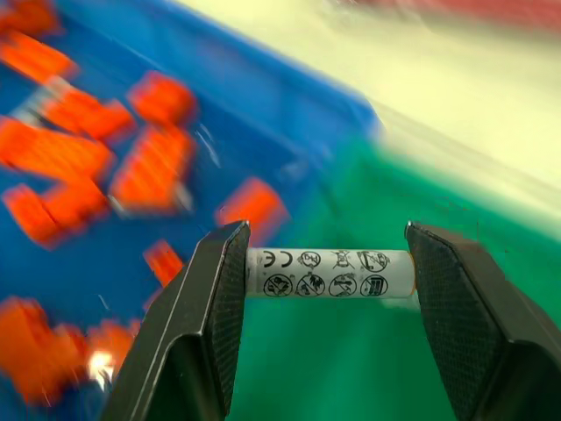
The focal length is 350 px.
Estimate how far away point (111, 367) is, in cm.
16.5
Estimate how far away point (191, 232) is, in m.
0.203
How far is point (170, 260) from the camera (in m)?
0.190
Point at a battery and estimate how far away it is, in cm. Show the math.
Pixel: (329, 274)
Edge pixels: (248, 272), (414, 274)
Span in pixels = sqrt((414 - 248)^2 + (274 - 272)^2) = 166 px
Real span: about 4.6 cm
Depth = focal length * real span / span in pixels = 350 * 4.6 / 166 = 9.7 cm
